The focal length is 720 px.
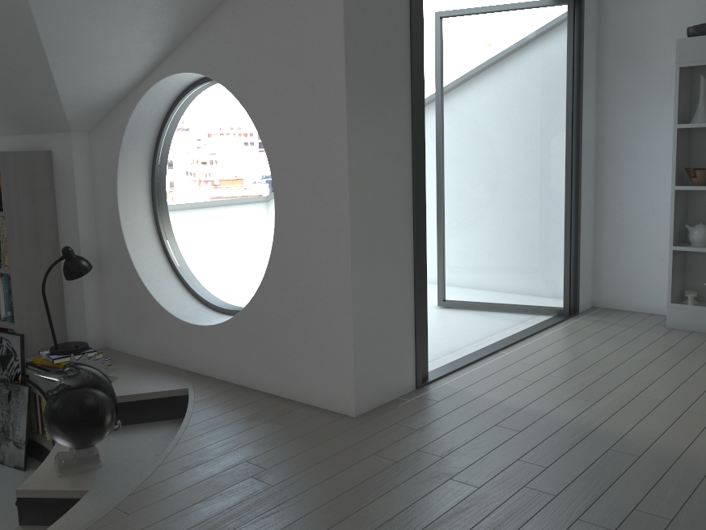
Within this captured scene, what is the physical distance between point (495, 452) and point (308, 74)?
1.94 m

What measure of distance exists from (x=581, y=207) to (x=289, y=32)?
2.95m

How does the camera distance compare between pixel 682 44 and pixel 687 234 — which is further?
pixel 687 234

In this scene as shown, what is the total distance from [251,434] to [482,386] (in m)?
1.33

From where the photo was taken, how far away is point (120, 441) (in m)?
3.78

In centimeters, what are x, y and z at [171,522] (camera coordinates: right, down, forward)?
(-65, 92, 259)

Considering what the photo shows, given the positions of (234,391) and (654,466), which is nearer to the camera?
(654,466)

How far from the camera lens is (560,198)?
26378 millimetres

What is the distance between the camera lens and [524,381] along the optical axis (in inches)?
158

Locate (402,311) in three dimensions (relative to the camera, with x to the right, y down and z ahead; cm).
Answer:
(26, 24, 379)

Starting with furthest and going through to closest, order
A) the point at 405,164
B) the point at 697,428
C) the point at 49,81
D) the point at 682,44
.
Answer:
1. the point at 682,44
2. the point at 49,81
3. the point at 405,164
4. the point at 697,428

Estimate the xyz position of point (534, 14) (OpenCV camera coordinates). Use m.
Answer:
(9.38, -12.89, 36.72)

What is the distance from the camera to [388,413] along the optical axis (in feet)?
11.8

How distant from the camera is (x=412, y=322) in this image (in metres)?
3.87

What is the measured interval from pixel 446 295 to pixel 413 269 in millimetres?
23184

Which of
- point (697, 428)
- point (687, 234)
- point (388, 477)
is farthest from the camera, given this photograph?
point (687, 234)

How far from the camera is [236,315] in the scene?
4.03 m

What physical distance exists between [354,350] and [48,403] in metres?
1.45

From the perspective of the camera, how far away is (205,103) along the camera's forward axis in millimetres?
31586

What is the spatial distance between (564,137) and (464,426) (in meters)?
24.5

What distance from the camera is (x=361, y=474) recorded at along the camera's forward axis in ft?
9.60

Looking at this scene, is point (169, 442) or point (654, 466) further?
point (169, 442)

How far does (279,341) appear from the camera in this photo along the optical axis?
383 centimetres
